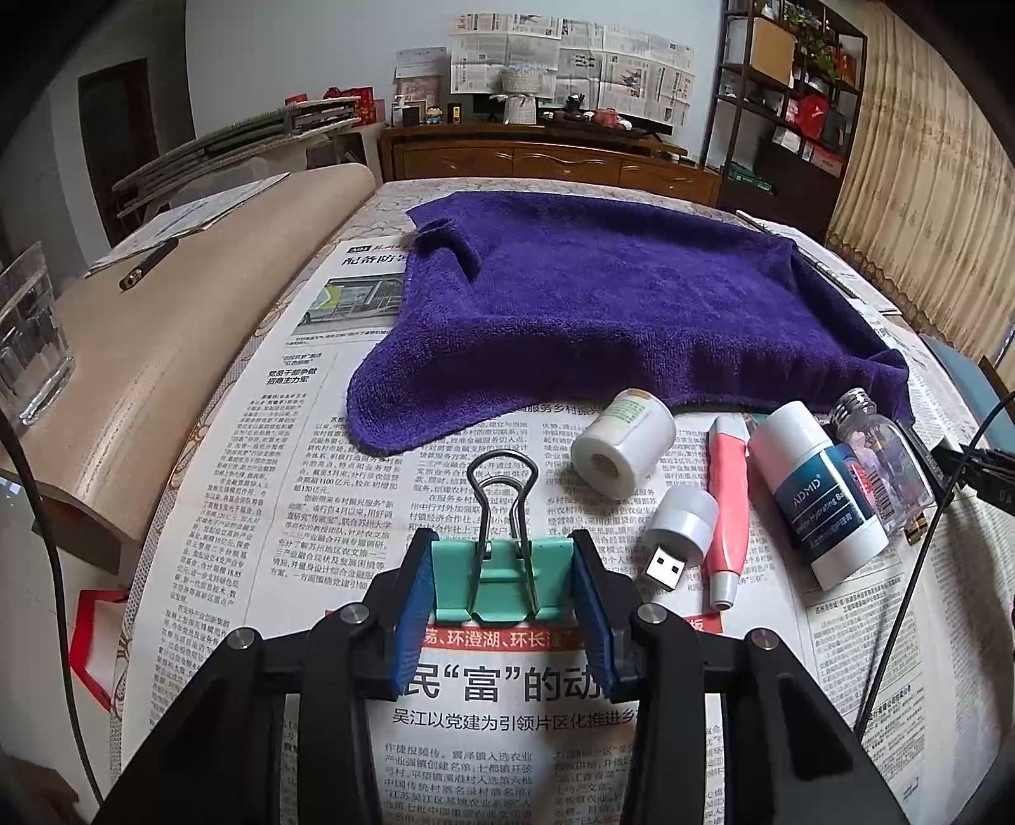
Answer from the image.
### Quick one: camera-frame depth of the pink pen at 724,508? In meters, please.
Maybe 0.127m.

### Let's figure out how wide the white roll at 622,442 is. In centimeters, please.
2.8cm, roughly.

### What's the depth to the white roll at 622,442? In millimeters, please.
Around 125mm.

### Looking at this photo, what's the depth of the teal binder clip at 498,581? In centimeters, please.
Looks like 10.7cm.

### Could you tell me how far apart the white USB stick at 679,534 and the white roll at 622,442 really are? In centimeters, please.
Close to 3.6cm.

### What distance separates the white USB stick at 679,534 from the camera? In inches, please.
Looks like 4.4in.

